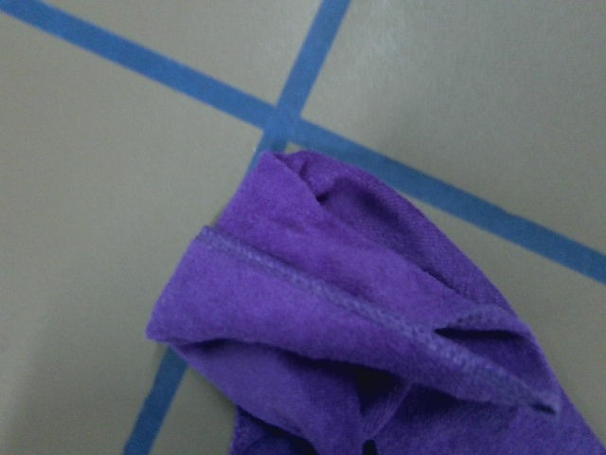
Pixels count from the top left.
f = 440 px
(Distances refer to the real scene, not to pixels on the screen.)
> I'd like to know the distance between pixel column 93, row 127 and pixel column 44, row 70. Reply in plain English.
From pixel column 93, row 127 to pixel column 44, row 70 it is 3.0 cm.
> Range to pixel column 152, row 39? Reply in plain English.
The distance from the camera to pixel column 152, row 39 is 16.9 cm.
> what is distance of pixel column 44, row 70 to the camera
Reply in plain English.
The z-distance from the camera to pixel column 44, row 70 is 17.0 cm.
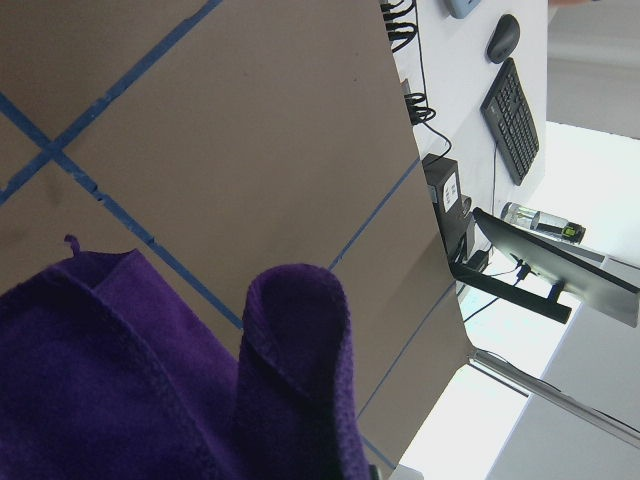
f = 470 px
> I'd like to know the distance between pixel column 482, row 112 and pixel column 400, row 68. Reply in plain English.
From pixel column 482, row 112 to pixel column 400, row 68 it is 38.5 cm.
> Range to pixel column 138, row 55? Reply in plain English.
The distance from the camera to pixel column 138, row 55 is 39.2 cm.
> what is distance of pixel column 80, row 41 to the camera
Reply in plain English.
The z-distance from the camera to pixel column 80, row 41 is 35.7 cm.
